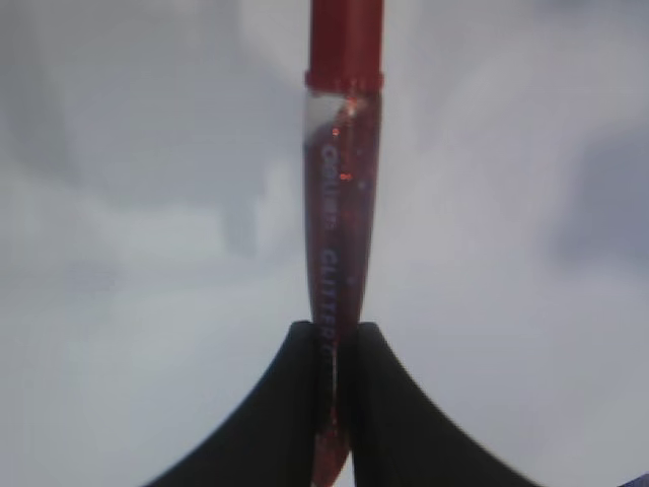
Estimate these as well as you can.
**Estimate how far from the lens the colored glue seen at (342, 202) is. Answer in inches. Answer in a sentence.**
In camera coordinates, the colored glue seen at (342, 202) has a depth of 3.6 inches.

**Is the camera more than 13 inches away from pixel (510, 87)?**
No.

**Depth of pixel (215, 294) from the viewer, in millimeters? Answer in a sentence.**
Pixel (215, 294) lies at roughly 218 millimeters from the camera.

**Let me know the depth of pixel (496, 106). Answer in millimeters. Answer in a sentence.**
Looking through the camera, pixel (496, 106) is about 203 millimeters away.

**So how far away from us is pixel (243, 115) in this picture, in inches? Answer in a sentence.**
Pixel (243, 115) has a depth from the camera of 7.8 inches.

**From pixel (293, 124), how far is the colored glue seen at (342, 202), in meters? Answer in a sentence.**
The actual distance between pixel (293, 124) and the colored glue seen at (342, 202) is close to 0.115 meters.

